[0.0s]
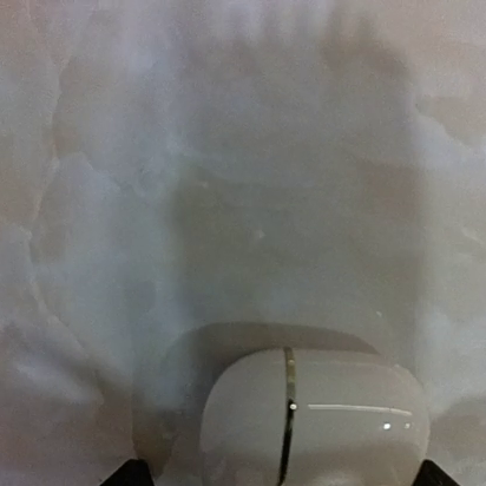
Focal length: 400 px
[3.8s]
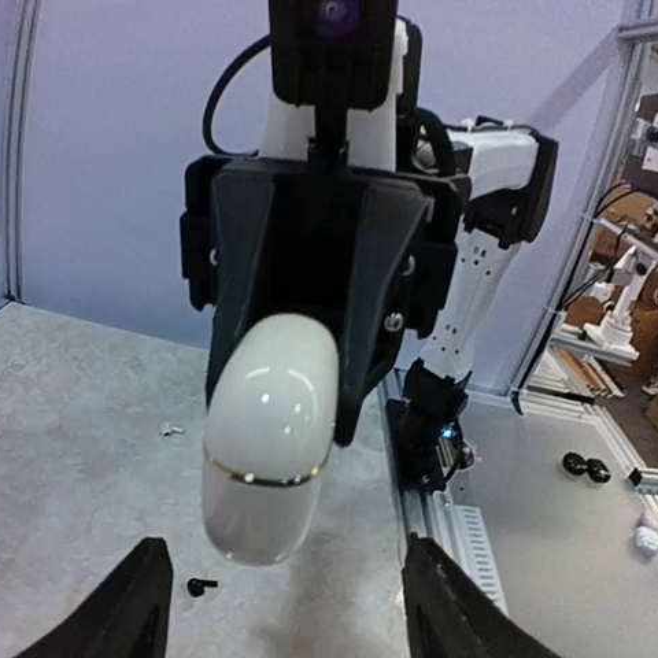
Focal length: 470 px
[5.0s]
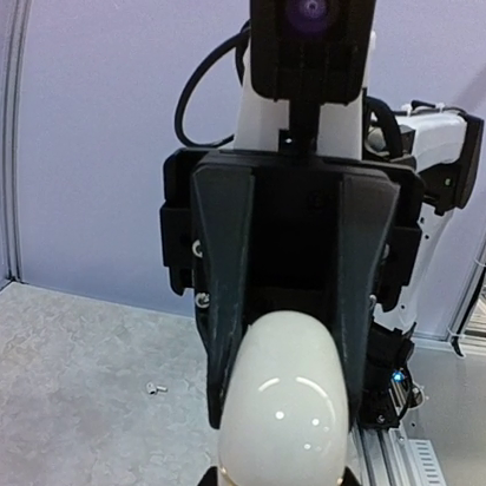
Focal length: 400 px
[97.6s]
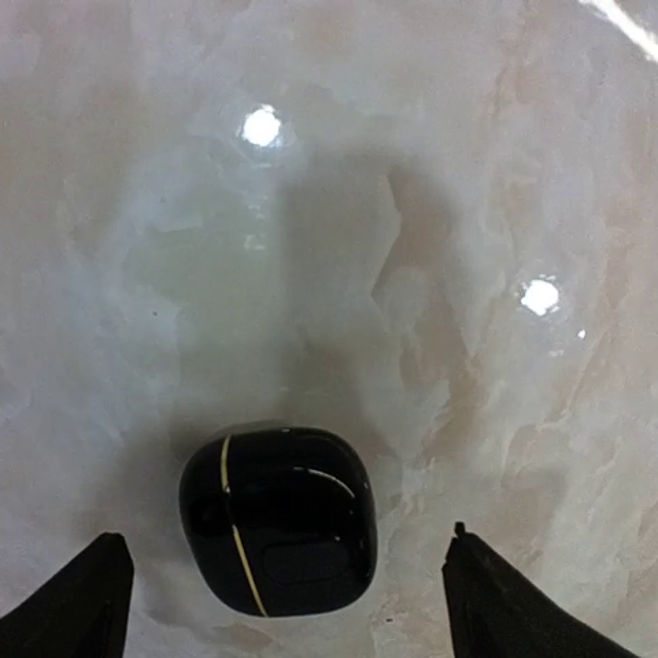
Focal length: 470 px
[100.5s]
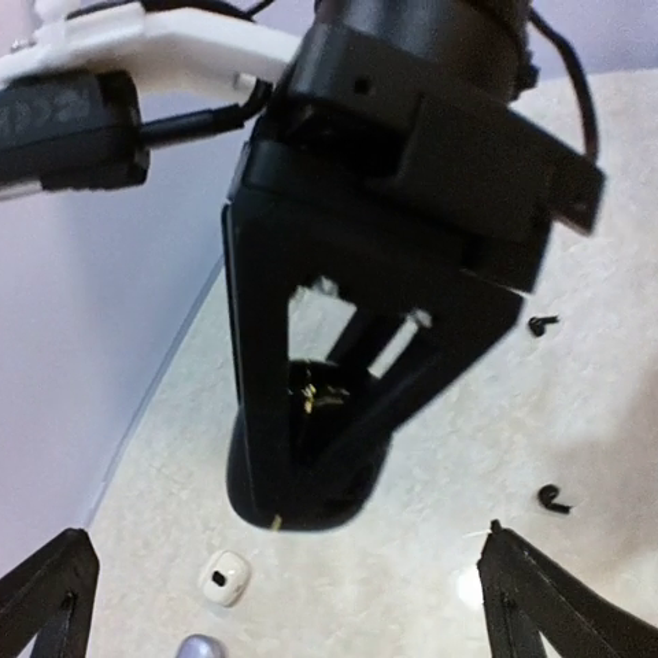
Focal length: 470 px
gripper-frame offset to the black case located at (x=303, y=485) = right by 0.2 inches, up by 0.0 inches, forward by 1.0 inches
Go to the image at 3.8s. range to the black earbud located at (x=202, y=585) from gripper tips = 14.7 inches
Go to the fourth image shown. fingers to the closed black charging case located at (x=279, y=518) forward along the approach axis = 0.2 inches
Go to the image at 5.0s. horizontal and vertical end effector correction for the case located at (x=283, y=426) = right by 0.0 inches, up by 1.4 inches
